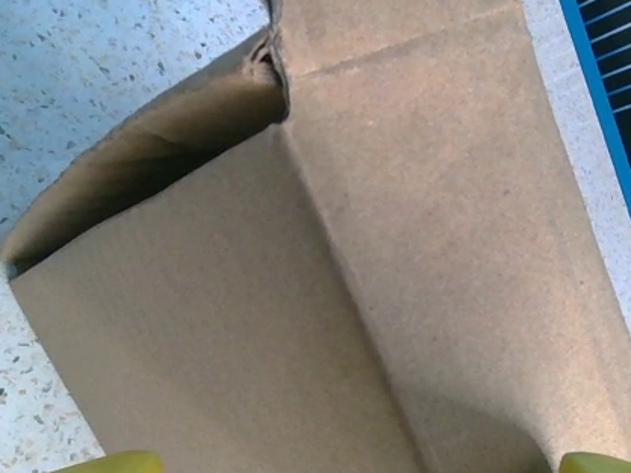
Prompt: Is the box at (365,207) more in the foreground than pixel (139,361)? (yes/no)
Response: Yes.

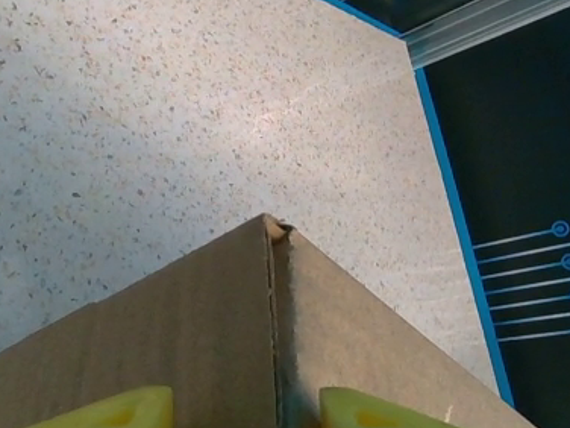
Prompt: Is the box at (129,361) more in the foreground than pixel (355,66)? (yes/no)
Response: Yes.

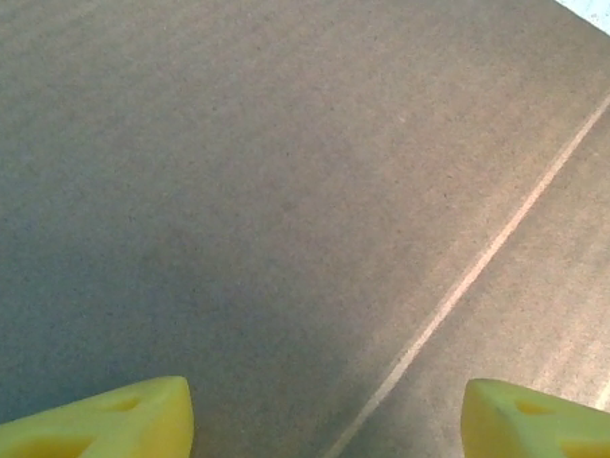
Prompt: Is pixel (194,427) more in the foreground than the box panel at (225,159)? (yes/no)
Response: Yes.

